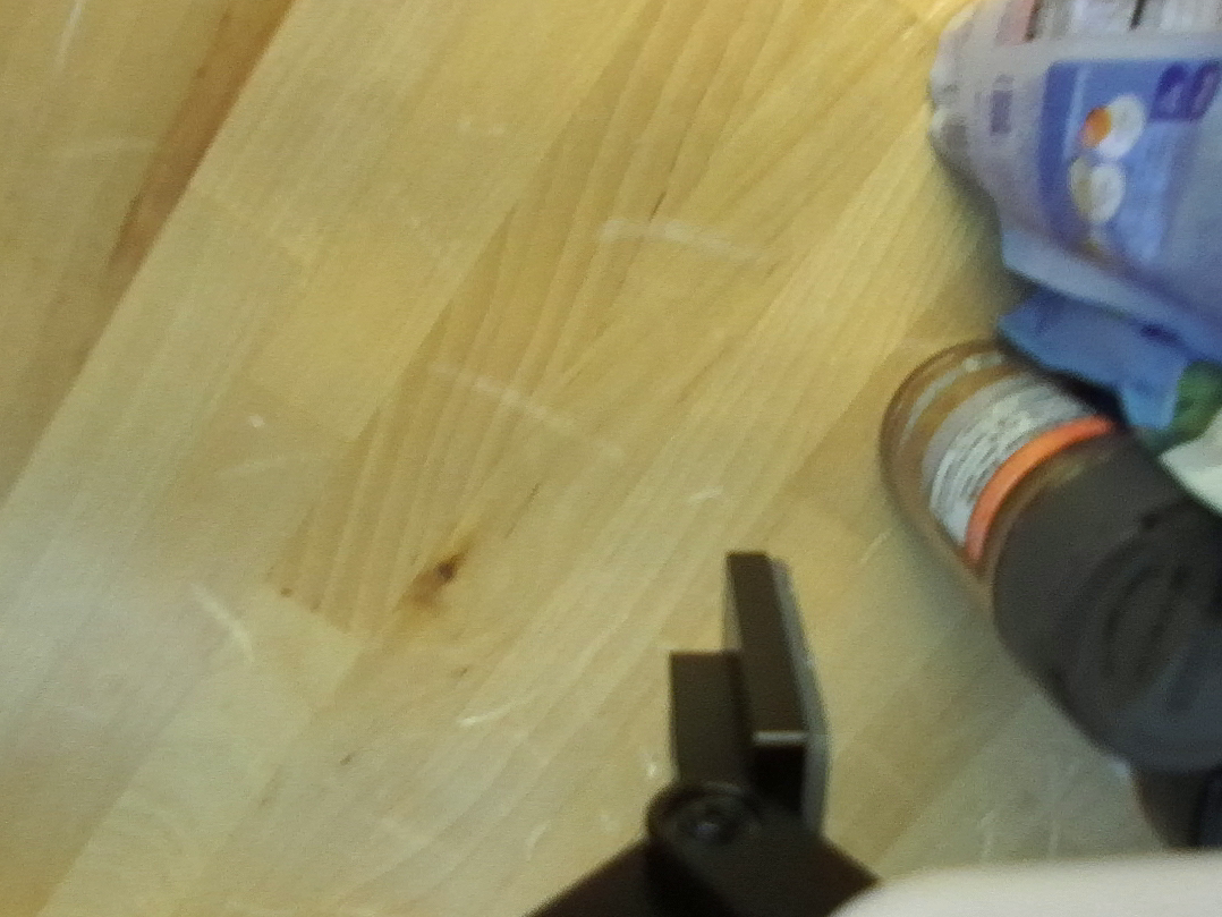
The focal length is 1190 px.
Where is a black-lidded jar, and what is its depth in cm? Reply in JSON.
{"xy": [1172, 614], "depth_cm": 16.5}
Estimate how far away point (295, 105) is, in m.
0.241
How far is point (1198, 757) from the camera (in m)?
0.173
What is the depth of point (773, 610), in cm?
15.2
